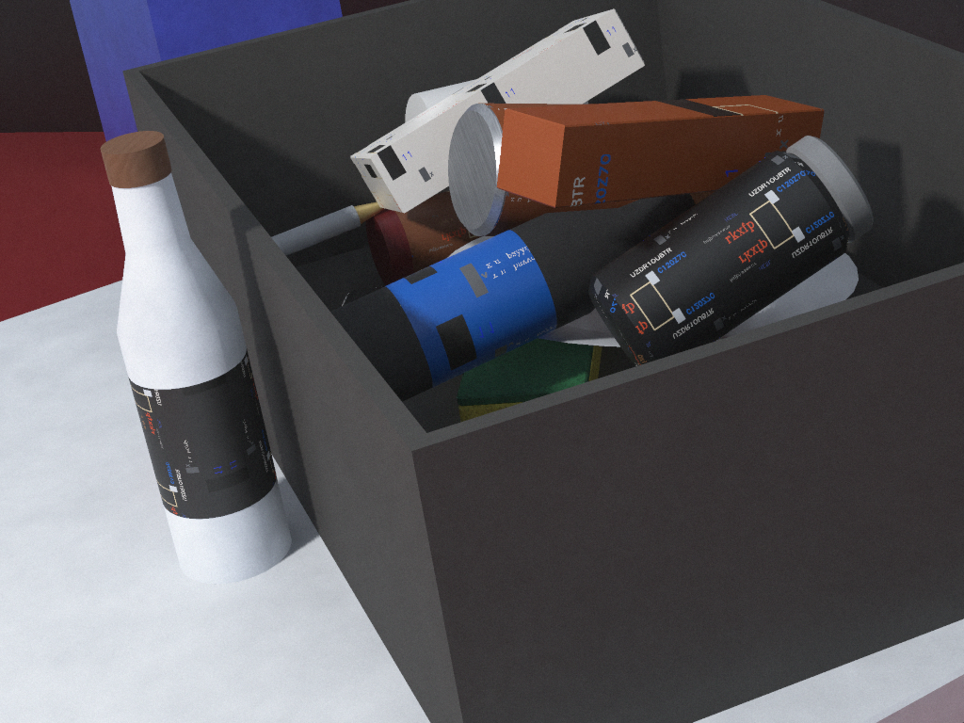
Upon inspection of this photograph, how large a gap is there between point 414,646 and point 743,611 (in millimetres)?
141

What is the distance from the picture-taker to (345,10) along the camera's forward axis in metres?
4.144

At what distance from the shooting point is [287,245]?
3.669 ft

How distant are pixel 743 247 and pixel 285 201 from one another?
44.4cm

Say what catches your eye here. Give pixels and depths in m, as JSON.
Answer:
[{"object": "jar", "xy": [731, 252], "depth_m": 0.851}, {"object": "bottle", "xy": [496, 293], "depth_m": 0.888}]

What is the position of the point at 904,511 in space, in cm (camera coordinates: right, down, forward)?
(18.0, 6.4, 71.9)

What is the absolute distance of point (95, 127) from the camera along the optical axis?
4.590 metres

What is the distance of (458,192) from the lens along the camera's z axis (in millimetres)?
961

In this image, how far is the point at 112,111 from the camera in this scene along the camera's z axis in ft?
10.102

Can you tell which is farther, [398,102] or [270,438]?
[398,102]

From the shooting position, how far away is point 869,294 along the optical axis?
2.224 ft

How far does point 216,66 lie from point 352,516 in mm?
467

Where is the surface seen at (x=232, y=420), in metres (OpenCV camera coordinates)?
(-0.123, 0.029, 0.836)

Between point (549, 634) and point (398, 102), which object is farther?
point (398, 102)

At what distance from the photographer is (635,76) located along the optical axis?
49.65 inches

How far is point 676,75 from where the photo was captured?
49.22 inches

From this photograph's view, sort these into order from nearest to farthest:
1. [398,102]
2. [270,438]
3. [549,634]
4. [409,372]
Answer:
[549,634] → [409,372] → [270,438] → [398,102]

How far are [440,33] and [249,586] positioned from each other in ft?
1.593
